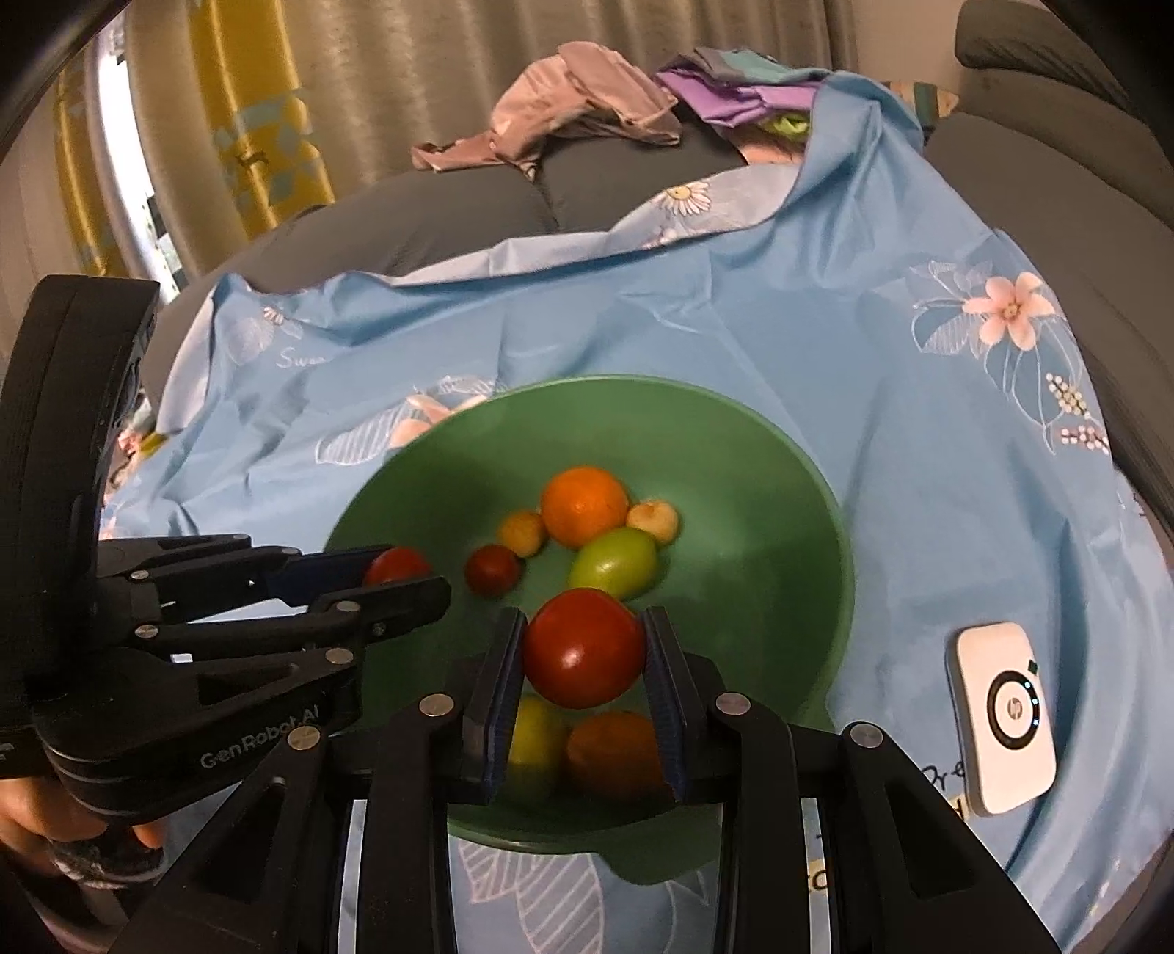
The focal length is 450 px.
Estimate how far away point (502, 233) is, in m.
0.499
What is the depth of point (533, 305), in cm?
47.0
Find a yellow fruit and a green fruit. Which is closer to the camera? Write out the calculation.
Yellow fruit: pixel (523, 531), depth ≈ 23.6 cm
Green fruit: pixel (617, 564), depth ≈ 20.2 cm
Comparison: 20.2 < 23.6
Answer: green fruit
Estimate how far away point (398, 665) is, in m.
0.186
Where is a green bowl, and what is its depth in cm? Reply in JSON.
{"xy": [756, 581], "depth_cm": 19.8}
